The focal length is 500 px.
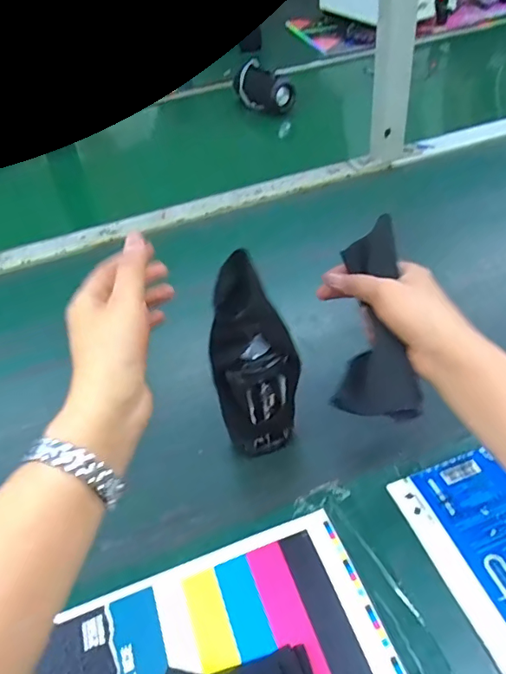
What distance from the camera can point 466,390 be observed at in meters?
0.354

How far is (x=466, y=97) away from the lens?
144.8cm

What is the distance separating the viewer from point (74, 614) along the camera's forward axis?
1.230 feet

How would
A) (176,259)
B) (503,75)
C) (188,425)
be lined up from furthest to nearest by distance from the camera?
(503,75)
(176,259)
(188,425)

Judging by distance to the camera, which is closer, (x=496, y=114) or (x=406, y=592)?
(x=406, y=592)

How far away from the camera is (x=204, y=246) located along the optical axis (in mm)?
747

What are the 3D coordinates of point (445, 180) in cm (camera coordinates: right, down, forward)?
(30.3, -24.6, 78.2)

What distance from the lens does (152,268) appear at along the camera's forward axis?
405 mm

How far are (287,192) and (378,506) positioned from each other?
0.512 metres

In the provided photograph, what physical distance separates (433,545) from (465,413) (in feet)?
0.357

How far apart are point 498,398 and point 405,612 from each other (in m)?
0.166

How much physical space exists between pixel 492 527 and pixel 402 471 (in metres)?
0.079

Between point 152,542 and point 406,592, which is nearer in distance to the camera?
point 406,592

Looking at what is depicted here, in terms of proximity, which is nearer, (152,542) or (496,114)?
(152,542)

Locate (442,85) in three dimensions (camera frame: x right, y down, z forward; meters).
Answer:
(0.484, -0.643, 1.270)

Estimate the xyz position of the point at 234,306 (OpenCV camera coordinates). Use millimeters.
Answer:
(-14, -22, 363)

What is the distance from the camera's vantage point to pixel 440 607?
1.164 ft

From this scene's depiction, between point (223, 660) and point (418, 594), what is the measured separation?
0.146 m

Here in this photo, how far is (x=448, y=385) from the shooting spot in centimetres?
36.6

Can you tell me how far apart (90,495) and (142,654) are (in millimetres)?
161

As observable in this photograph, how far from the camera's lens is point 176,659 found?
0.348 m

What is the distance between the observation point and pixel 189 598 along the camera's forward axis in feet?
1.228

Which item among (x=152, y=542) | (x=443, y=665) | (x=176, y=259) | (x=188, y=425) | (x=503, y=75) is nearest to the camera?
(x=443, y=665)
